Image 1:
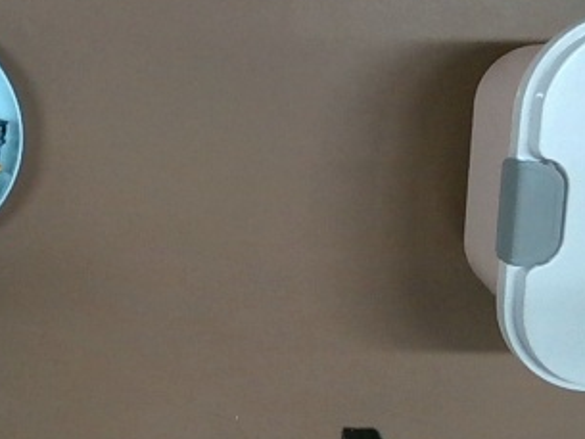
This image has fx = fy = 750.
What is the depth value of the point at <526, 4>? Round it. 23 in
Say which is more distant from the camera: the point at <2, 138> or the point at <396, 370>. the point at <396, 370>
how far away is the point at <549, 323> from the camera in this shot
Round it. 19 in
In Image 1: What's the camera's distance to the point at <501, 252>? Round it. 19 in
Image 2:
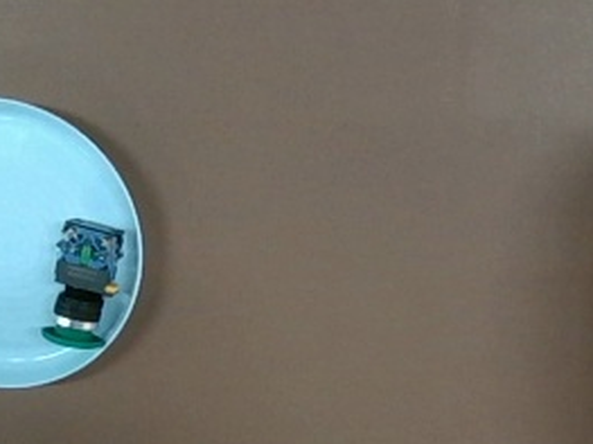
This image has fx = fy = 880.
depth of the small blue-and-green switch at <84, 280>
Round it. 22 in
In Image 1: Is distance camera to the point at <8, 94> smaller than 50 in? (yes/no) yes
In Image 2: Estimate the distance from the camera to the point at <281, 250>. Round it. 23 in
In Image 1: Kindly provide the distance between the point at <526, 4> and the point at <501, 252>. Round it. 9 in
